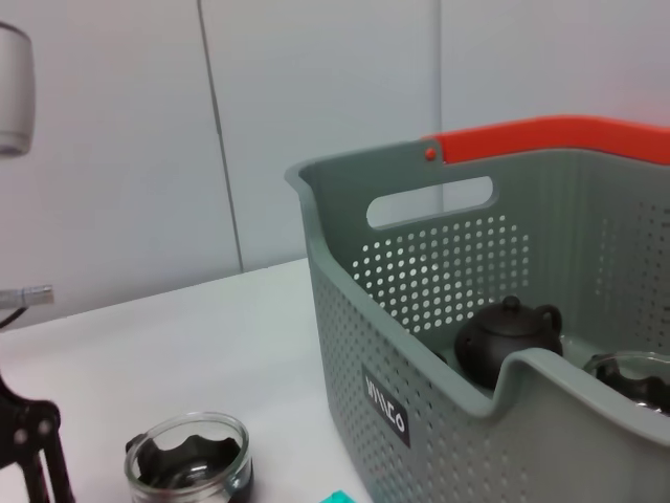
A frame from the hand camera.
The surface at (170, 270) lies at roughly 28.8 inches from the camera.
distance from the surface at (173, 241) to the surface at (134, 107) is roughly 6.0 inches
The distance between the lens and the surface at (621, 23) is 22.2 inches.
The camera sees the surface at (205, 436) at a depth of 16.7 inches.
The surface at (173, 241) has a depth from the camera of 28.4 inches.
